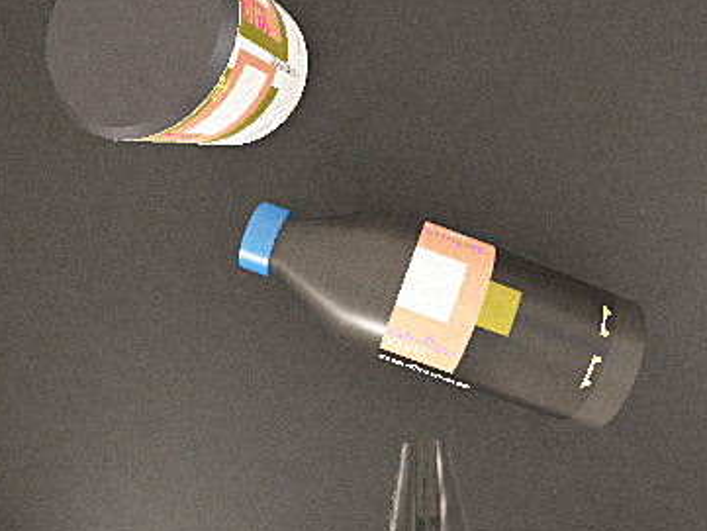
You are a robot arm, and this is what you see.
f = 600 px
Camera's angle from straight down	13°
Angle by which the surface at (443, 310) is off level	8°
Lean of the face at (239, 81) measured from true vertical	0°
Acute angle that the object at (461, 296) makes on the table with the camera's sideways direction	19°
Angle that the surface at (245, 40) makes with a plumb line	0°
